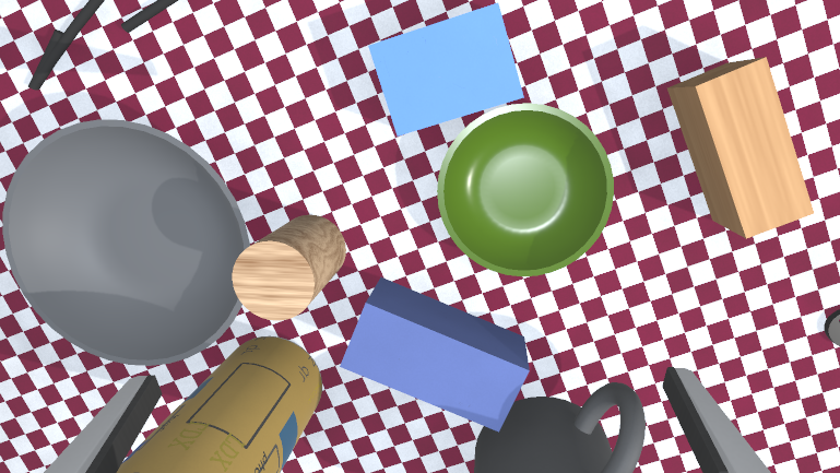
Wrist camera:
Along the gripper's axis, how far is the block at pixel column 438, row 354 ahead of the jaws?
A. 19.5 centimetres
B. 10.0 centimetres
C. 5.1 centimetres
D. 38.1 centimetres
B
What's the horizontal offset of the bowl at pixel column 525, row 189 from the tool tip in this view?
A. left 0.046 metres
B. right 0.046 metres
B
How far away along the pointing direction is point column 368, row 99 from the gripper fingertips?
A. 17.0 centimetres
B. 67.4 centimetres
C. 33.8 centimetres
A
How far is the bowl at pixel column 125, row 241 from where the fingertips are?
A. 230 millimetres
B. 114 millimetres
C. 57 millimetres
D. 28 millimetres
A
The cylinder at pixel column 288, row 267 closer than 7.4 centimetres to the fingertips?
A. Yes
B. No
B
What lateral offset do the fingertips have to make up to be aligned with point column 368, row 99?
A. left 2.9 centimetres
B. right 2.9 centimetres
A
